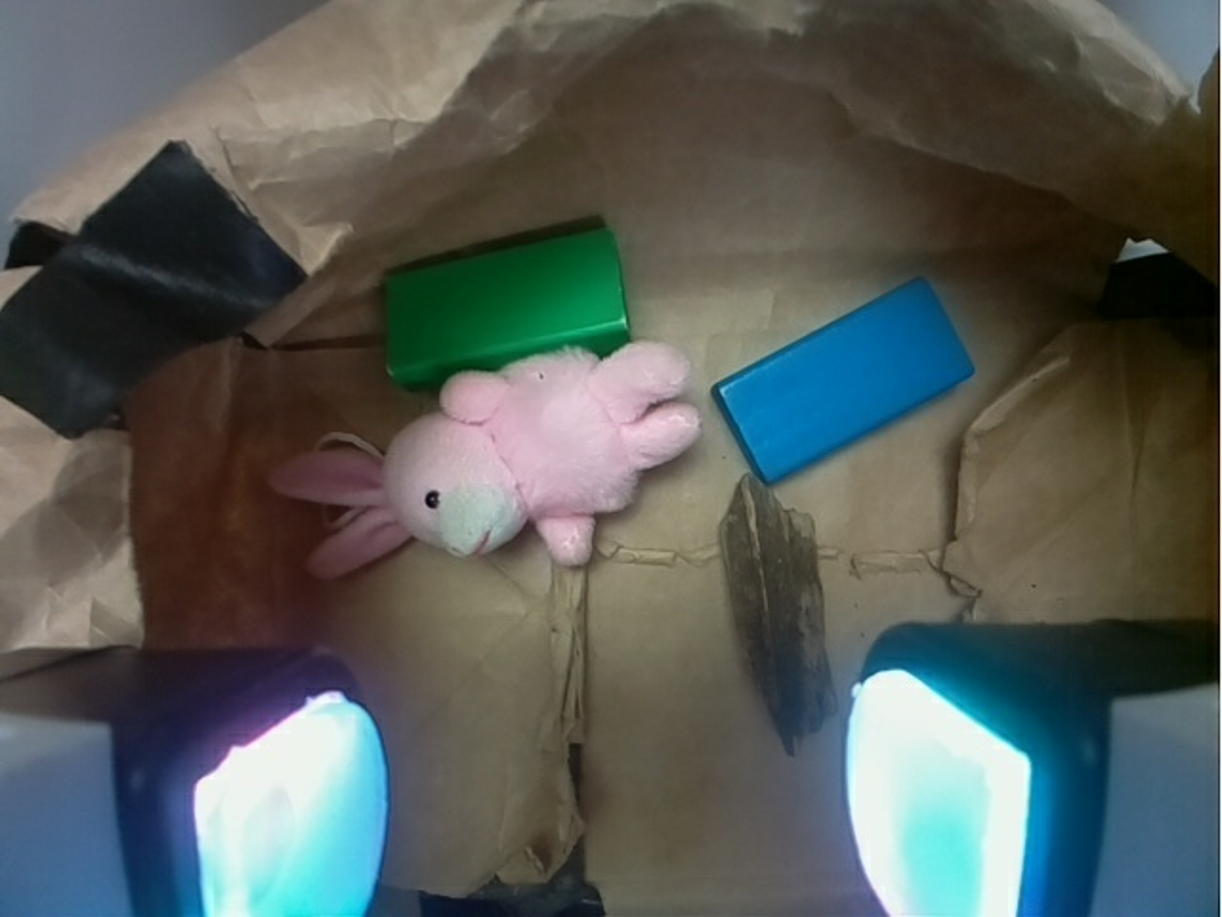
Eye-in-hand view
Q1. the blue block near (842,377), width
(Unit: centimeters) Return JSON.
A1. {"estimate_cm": 2.9}

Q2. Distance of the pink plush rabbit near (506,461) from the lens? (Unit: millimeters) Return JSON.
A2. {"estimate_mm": 148}

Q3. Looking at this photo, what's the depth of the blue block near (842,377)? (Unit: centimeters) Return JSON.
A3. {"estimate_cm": 16.0}

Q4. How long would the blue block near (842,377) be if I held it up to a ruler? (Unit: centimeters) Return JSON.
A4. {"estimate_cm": 6.3}

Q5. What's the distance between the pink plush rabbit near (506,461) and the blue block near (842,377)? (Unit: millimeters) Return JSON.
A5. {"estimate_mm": 88}

